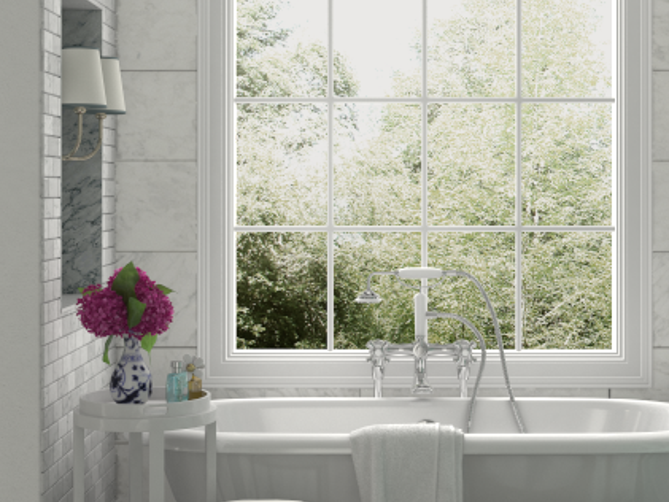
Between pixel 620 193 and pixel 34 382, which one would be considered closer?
pixel 34 382

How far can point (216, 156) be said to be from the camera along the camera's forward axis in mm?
5671

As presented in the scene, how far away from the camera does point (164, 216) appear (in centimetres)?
569

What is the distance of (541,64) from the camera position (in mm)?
10665

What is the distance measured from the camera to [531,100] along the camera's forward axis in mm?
5650

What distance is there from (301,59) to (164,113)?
5.15 metres

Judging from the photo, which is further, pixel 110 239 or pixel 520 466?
pixel 110 239

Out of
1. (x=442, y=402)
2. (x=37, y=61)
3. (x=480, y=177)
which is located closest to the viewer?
(x=37, y=61)

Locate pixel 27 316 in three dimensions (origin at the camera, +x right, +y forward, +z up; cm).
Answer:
(-97, 450, -21)

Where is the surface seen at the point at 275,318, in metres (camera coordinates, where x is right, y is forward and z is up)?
(-0.45, 10.81, -0.51)

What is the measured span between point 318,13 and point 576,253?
269 cm

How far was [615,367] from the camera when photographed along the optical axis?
18.6 feet

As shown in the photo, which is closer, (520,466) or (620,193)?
(520,466)

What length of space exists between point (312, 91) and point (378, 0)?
0.86 m

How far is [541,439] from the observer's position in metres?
4.59

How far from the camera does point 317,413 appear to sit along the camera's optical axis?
5413 millimetres

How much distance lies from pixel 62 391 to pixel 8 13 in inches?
49.9

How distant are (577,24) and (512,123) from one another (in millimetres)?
903

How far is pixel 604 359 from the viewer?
5.65 metres

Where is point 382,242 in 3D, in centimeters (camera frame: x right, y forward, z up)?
(37, 1077, 7)

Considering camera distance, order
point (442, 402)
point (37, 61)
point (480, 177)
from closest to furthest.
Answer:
point (37, 61), point (442, 402), point (480, 177)

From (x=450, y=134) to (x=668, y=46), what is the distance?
514cm

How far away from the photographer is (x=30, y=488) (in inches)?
178
